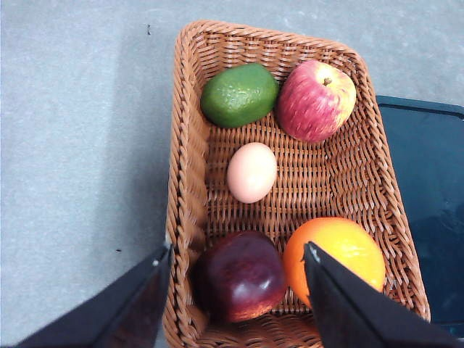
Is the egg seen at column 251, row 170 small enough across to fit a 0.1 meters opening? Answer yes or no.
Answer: yes
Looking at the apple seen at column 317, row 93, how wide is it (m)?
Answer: 0.066 meters
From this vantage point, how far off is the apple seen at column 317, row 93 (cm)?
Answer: 29.3 centimeters
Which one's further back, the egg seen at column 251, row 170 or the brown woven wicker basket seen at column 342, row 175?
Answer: the brown woven wicker basket
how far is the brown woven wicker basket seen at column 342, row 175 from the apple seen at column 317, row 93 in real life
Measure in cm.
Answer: 8.9 centimeters
